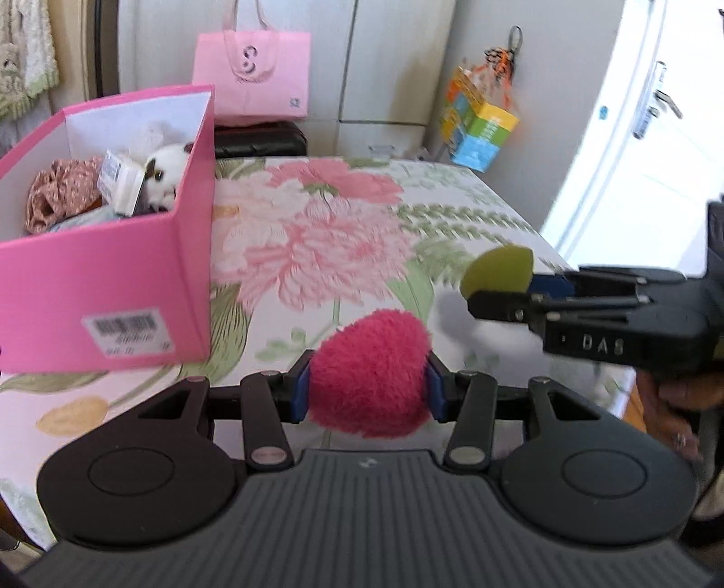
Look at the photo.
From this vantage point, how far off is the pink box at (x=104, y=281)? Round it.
12 centimeters
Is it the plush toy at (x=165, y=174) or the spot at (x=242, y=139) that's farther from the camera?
the spot at (x=242, y=139)
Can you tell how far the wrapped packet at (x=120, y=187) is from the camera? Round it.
22 centimeters
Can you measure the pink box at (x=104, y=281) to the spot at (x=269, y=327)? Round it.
12 centimeters
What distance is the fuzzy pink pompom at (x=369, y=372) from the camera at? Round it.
12 centimeters
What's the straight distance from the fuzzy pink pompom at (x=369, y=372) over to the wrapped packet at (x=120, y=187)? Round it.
25 centimeters
